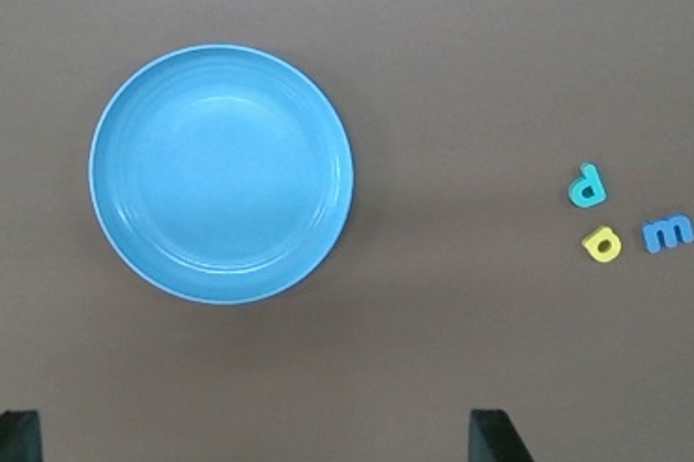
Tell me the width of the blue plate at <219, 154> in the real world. 19.7 cm
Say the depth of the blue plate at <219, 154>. 55.9 cm
